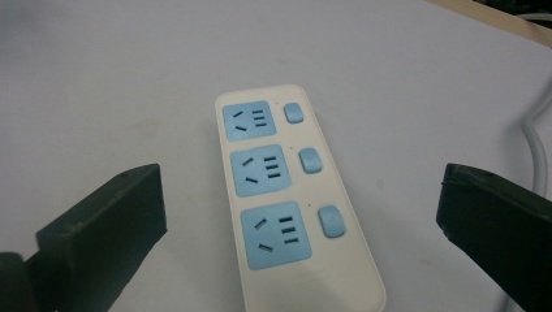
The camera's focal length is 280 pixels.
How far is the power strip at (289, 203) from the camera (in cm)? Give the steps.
True size ≈ 6.8 cm
Opposite edges: (232, 213), (346, 195)
Size in pixels = sqrt((346 - 232)^2 + (213 - 195)^2) = 115 px
Distance = focal length * true size / size in pixels = 280 * 6.8 / 115 = 16.6 cm
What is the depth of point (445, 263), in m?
0.177
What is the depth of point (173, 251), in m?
0.177
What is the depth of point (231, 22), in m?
0.320
